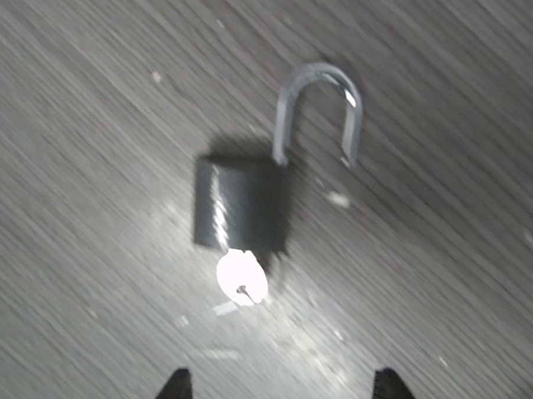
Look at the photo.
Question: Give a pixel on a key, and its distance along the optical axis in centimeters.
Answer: (242,278), 14 centimeters

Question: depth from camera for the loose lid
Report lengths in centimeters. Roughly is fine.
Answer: I can't answer that: there isn't a loose lid in the photo.

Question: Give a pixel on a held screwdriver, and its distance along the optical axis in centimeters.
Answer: I don't see the held screwdriver anywhere in the frame.

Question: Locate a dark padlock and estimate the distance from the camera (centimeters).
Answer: (242,204), 13 centimeters

